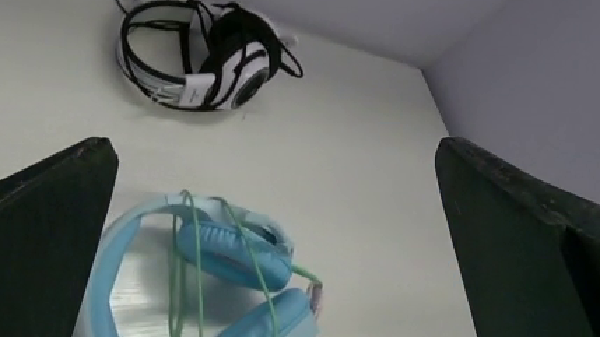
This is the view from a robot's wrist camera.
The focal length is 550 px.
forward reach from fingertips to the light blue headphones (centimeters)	12.1
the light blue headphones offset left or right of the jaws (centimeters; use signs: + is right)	-5.0
